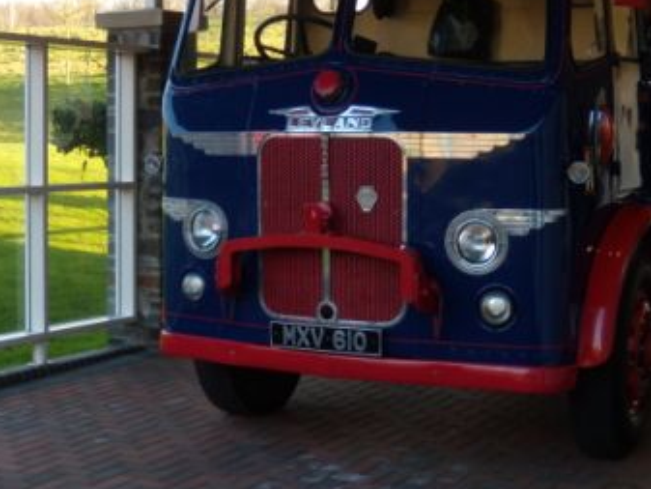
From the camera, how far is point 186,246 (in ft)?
22.4

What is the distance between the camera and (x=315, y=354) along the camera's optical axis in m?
6.36

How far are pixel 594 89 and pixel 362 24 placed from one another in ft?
3.79

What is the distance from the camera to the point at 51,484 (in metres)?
6.15

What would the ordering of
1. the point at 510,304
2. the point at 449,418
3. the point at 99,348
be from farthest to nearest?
the point at 99,348 > the point at 449,418 > the point at 510,304

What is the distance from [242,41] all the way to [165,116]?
1.87ft

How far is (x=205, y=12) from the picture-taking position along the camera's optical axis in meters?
7.11

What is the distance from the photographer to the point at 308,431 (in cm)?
730

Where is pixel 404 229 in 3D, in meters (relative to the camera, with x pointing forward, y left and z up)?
(6.22, -0.36, 0.07)

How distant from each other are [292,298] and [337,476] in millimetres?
863

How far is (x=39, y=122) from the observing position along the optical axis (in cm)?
857

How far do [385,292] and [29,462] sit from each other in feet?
6.29

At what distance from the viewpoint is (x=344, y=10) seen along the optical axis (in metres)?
6.64

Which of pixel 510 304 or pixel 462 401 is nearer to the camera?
pixel 510 304

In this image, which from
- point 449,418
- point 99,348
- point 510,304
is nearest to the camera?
point 510,304

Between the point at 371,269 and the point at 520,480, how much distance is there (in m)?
1.22

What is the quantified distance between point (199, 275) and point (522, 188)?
171cm

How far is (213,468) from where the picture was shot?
6499 millimetres

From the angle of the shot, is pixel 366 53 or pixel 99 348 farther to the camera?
pixel 99 348

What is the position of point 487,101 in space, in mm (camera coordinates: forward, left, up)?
(6164, -735, 650)

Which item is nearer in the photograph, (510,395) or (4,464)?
(4,464)

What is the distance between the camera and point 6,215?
8399 millimetres

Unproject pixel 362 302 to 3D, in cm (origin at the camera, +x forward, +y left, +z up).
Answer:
(632, -17, -27)
